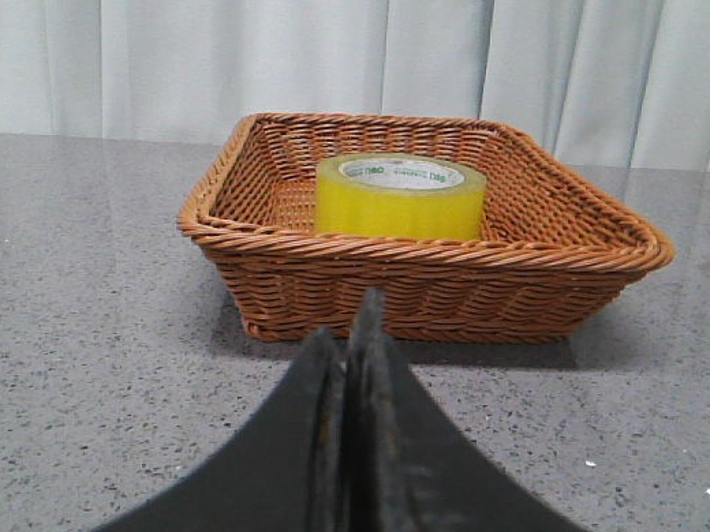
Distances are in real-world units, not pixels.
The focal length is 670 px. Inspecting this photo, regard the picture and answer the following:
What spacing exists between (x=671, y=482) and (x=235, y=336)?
0.676ft

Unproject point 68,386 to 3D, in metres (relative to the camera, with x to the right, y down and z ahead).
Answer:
(-0.124, 0.052, 0.297)

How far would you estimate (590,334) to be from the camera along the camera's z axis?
0.374 metres

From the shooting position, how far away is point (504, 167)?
0.548 metres

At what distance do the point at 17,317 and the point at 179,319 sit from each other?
0.271ft

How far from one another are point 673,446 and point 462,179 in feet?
0.677

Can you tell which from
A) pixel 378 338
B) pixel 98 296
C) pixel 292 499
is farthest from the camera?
pixel 98 296

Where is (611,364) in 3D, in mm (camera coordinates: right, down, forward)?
(130, 50, 344)

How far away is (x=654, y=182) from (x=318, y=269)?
1.823 ft

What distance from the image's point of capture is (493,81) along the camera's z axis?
29.34 inches

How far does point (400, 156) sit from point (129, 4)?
16.06 inches

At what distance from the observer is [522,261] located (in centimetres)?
29.7

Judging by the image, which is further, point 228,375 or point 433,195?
point 433,195

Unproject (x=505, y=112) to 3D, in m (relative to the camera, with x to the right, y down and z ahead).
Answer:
(0.174, -0.177, 0.763)

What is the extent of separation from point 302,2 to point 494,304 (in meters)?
0.504

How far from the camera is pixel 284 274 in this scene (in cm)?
30.9

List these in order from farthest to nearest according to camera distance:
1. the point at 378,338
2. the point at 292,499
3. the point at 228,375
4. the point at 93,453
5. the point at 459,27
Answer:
1. the point at 459,27
2. the point at 228,375
3. the point at 93,453
4. the point at 378,338
5. the point at 292,499

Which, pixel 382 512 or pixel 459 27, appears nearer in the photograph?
pixel 382 512

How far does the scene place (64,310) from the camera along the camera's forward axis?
1.193 ft

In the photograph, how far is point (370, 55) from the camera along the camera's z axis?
733 mm

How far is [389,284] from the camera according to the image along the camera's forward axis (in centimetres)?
31.4

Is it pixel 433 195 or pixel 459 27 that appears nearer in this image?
pixel 433 195

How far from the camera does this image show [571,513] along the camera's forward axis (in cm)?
24.3
